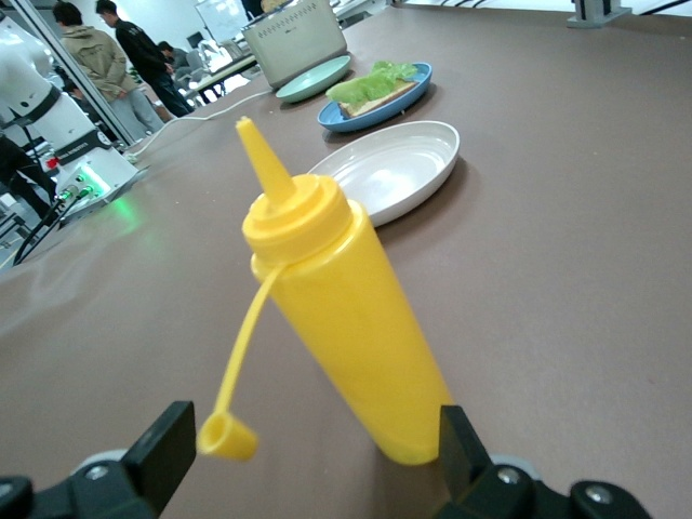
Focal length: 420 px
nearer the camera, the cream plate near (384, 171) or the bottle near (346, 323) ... the bottle
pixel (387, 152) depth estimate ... 50.2 centimeters
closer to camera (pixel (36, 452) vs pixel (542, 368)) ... pixel (542, 368)
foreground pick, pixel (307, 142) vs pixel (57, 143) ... pixel (307, 142)
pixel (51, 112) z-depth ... 97.2 centimeters
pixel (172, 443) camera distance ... 13.1 centimeters
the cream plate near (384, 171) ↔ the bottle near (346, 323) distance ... 35.2 centimeters
